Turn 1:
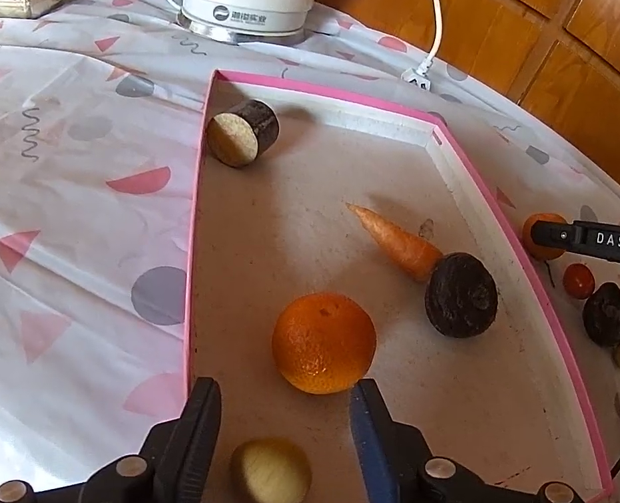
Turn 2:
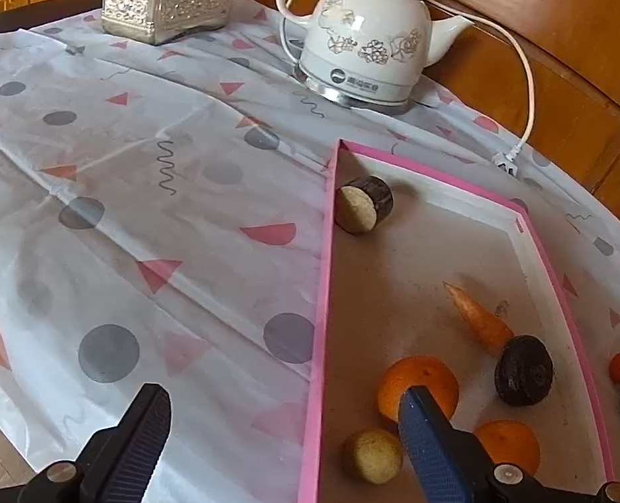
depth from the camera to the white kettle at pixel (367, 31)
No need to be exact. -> approximately 399 mm
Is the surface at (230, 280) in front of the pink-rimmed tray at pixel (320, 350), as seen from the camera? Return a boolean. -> false
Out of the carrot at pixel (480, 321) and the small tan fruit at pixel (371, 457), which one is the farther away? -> the carrot
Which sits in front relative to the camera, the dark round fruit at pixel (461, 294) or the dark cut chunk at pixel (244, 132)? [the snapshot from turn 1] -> the dark round fruit
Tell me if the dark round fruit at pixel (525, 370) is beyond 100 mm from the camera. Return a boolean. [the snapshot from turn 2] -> true
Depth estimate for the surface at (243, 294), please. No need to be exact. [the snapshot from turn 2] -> approximately 222 mm
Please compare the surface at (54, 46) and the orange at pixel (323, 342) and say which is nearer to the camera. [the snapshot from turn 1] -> the orange at pixel (323, 342)
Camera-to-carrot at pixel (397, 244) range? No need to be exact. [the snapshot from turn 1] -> approximately 210 mm
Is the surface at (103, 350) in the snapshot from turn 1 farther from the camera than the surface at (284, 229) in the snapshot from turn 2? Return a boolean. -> false
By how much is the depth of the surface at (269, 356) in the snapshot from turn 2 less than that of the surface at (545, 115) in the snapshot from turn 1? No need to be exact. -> 285 mm
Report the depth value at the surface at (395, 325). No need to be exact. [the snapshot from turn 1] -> approximately 196 mm
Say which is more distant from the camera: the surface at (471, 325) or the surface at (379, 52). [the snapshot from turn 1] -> the surface at (379, 52)
